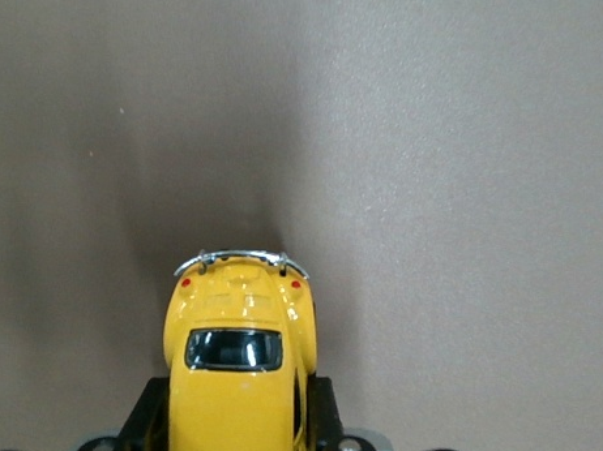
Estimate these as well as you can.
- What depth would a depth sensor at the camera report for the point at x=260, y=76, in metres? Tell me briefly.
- About 0.171 meters from the camera.
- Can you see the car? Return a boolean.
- true
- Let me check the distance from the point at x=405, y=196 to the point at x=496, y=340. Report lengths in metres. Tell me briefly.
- Just about 0.066 meters.
